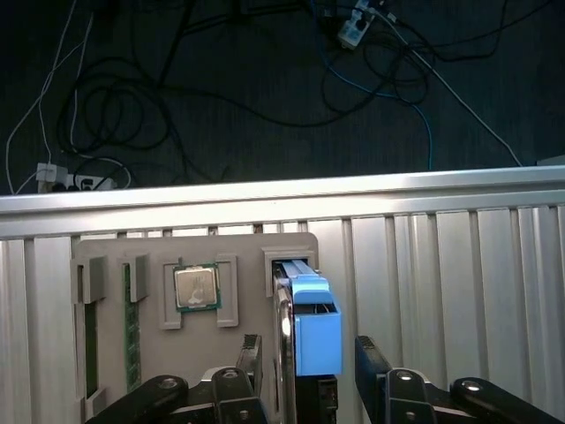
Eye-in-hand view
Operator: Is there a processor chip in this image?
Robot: Yes.
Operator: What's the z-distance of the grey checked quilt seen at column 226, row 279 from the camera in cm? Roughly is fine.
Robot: Not in the image.
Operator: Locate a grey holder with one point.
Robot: column 238, row 252
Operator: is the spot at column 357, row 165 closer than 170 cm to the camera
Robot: Yes.
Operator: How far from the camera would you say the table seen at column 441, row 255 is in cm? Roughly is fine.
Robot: 32 cm.
